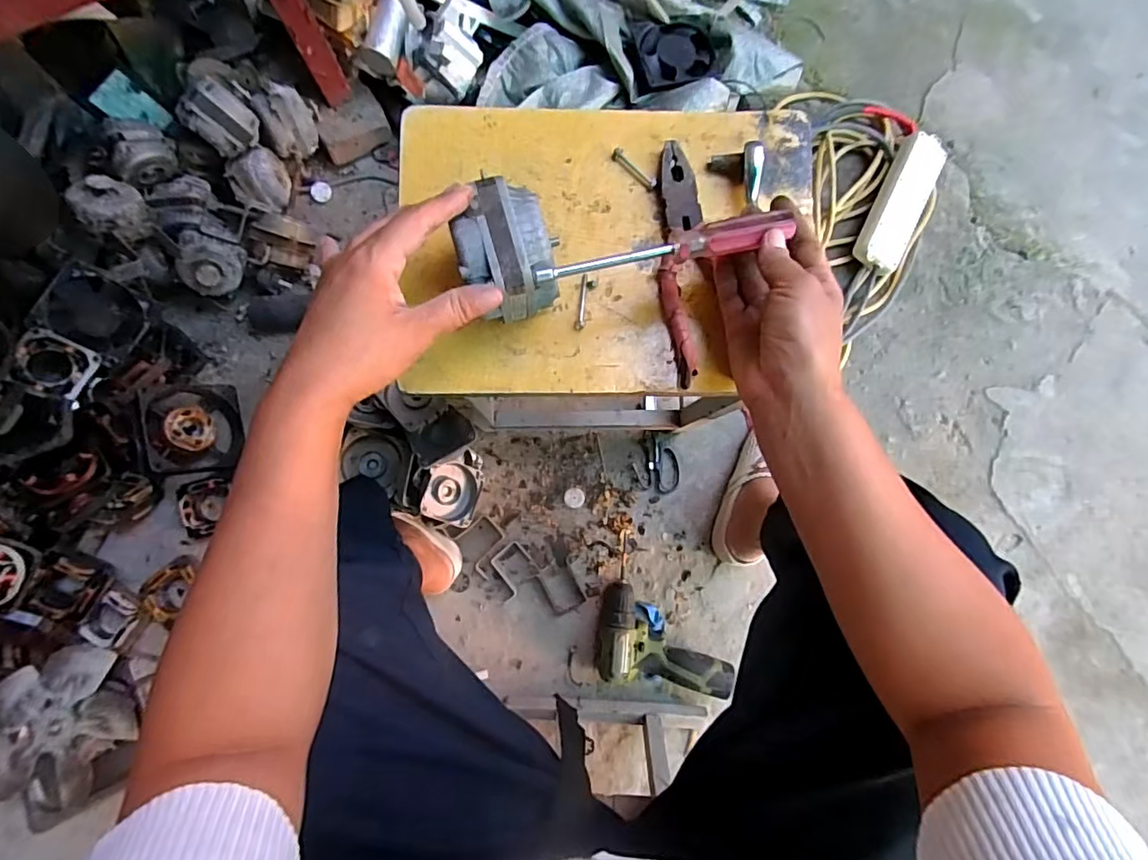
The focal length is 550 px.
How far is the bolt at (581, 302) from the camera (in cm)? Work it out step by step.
Endpoints: (586, 275), (579, 330)
True span ~ 4.4 cm
Span in pixels = sqrt((586 - 579)**2 + (330 - 275)**2) = 55 px
Depth = focal length * true span / span in pixels = 550 * 4.4 / 55 = 44.0 cm
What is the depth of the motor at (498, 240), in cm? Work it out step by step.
Endpoints: (486, 178), (519, 321)
True span ~ 10.1 cm
Span in pixels = sqrt((519 - 486)**2 + (321 - 178)**2) = 147 px
Depth = focal length * true span / span in pixels = 550 * 10.1 / 147 = 37.8 cm
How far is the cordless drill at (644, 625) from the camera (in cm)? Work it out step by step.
Endpoints: (619, 547), (733, 690)
True span ~ 26.8 cm
Span in pixels = sqrt((733 - 619)**2 + (690 - 547)**2) = 183 px
Depth = focal length * true span / span in pixels = 550 * 26.8 / 183 = 80.5 cm
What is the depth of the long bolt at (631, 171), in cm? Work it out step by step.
Endpoints: (613, 150), (654, 189)
True span ~ 4.6 cm
Span in pixels = sqrt((654 - 613)**2 + (189 - 150)**2) = 57 px
Depth = focal length * true span / span in pixels = 550 * 4.6 / 57 = 44.4 cm
